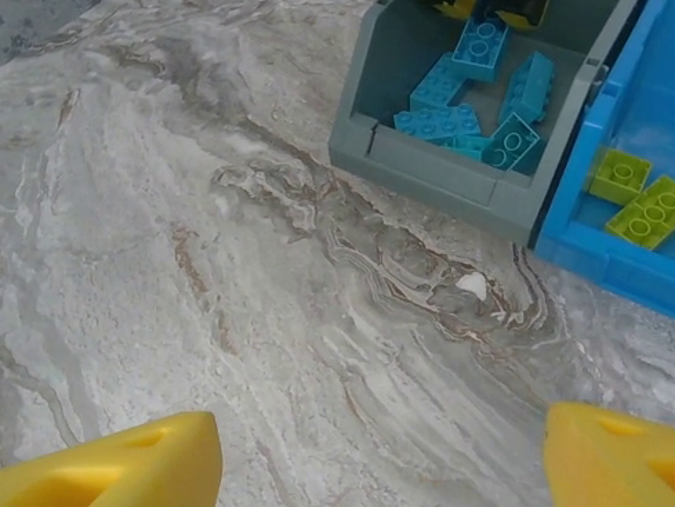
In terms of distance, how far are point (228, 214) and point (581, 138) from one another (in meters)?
0.257

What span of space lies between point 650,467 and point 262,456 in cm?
27.7

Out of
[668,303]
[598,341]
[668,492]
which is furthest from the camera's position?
[598,341]

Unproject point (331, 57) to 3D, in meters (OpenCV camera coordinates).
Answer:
(-0.005, -0.187, 0.508)

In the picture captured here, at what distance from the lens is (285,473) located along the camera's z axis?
311 millimetres

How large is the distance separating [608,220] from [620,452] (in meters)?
0.336

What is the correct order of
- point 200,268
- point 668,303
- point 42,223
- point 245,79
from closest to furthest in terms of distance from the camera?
point 668,303, point 200,268, point 42,223, point 245,79

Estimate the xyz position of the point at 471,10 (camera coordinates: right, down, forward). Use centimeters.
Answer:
(9.7, -17.7, 37.7)

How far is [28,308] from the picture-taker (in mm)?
393

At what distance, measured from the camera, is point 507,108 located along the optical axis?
41.4cm

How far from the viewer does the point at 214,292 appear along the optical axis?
38.2 centimetres

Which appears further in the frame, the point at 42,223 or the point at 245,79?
the point at 245,79

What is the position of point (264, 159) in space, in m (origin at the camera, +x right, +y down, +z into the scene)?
(-0.060, -0.077, 0.445)

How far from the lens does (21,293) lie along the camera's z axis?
1.318 ft

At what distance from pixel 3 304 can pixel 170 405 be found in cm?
15.7

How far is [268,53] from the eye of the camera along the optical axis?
0.521 m

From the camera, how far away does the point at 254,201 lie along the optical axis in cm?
42.2

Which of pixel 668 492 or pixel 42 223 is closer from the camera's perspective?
pixel 668 492

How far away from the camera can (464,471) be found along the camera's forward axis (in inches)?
11.72

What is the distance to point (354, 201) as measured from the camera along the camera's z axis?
410 millimetres

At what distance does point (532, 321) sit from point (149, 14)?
0.507 meters

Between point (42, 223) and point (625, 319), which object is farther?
point (42, 223)

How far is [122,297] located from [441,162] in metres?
0.239
